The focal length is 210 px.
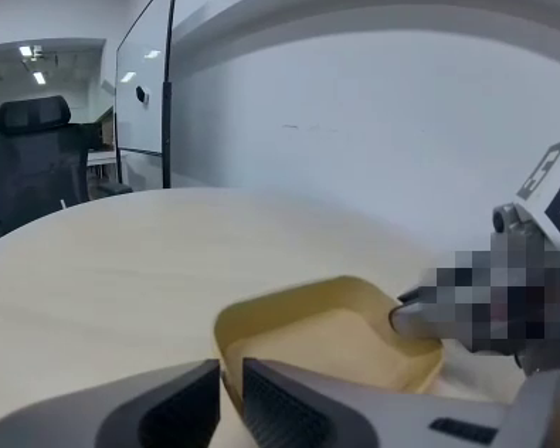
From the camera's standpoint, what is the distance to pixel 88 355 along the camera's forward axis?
0.110 meters

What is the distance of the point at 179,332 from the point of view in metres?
0.166

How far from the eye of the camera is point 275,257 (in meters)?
0.346

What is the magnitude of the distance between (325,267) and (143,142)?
1180 mm

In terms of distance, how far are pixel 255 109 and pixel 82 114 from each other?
6159 millimetres

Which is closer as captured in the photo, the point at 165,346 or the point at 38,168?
the point at 165,346

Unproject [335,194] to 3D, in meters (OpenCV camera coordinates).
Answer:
(0.191, -0.101, 0.754)

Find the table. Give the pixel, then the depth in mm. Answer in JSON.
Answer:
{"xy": [58, 308], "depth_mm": 135}

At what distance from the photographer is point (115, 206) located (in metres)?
0.419

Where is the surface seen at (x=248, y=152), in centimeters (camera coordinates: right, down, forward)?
(-13.7, -33.7, 98.4)

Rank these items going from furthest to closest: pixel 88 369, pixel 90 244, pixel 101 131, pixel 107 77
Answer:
pixel 101 131
pixel 107 77
pixel 90 244
pixel 88 369

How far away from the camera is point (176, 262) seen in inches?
10.62

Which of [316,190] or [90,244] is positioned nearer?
[90,244]

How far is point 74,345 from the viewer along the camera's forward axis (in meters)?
0.111

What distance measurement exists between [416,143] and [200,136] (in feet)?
3.641

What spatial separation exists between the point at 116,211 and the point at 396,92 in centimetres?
80.5

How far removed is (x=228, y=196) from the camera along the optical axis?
0.635 m

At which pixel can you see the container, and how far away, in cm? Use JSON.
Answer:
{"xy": [336, 335], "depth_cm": 16.4}

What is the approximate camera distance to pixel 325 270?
34.3 cm
